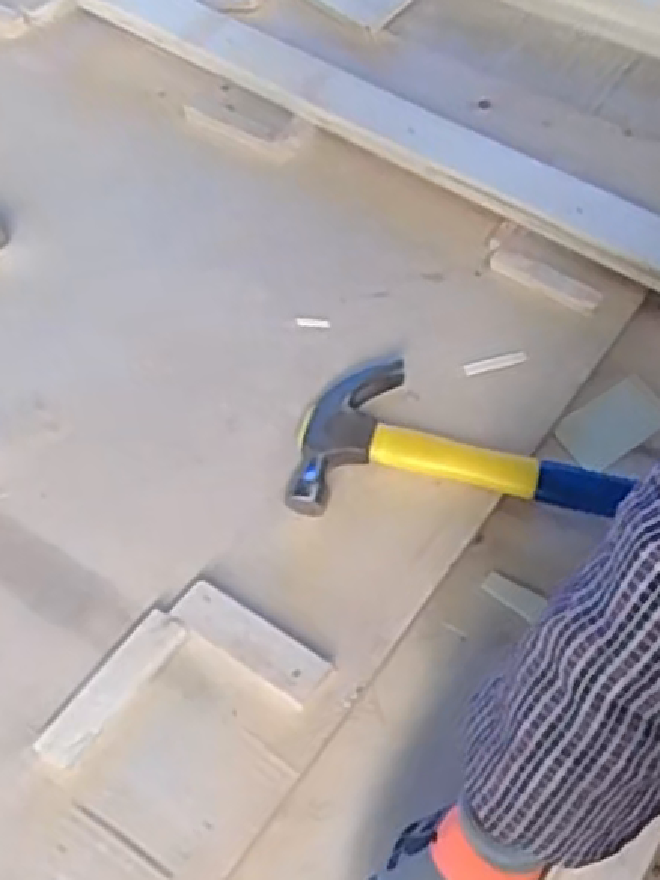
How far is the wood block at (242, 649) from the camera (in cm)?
62.7
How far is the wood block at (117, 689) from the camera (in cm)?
61.0
